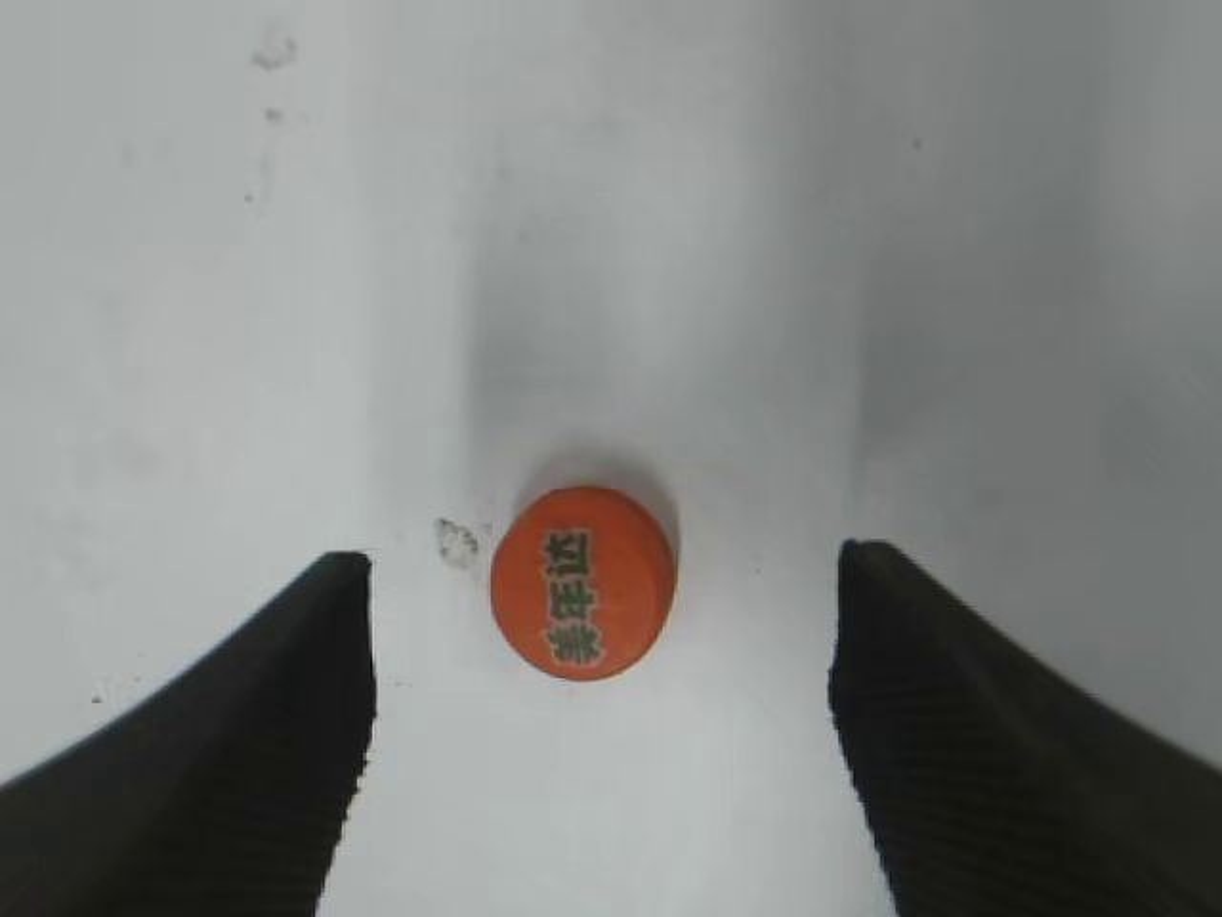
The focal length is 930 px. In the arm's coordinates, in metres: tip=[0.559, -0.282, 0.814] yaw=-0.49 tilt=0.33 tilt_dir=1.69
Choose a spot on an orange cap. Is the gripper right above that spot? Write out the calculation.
Orange cap: at (583, 568)
Where the gripper would land: (630, 570)
Error right in the picture ≈ -0.007 m
Error up in the picture ≈ 0.000 m
Picture right, in the arm's axes = (cos(yaw), sin(yaw)) = (cos(-0.49), sin(-0.49)) = (0.882, -0.471)
Picture up, in the arm's axes = (-sin(yaw), cos(yaw)) = (0.471, 0.882)
Move = error right × picture right + error up × picture up = -0.007 × (0.882, -0.471) + 0.000 × (0.471, 0.882) = (-0.006, 0.003) m
Goal = tip + move = (0.559, -0.282) + (-0.006, 0.003) = (0.553, -0.279) m
Length of the move = √((-0.006)² + 0.003²) = 0.007 m
Lined up (within 0.02 m)? 0.007 < 0.02, so yes
